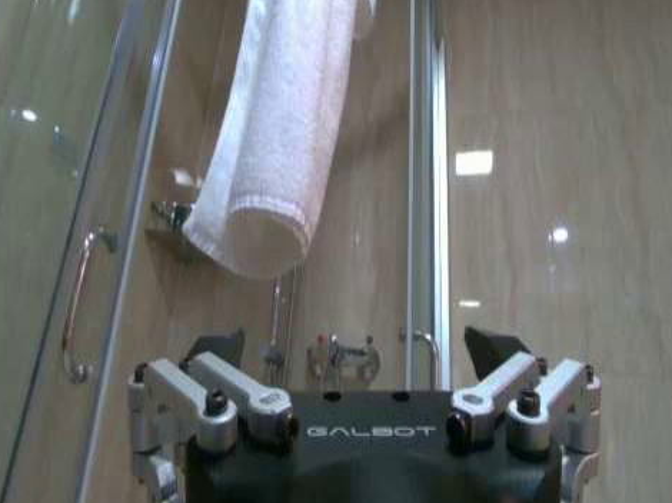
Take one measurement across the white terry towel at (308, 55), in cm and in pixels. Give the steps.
True size ≈ 16.1 cm
Edge pixels: (242, 39), (347, 65)
Size in the image = √((347 - 242)² + (65 - 39)²) = 108 px
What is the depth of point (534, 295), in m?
1.26
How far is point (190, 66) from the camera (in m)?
1.65
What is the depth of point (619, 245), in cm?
125.7
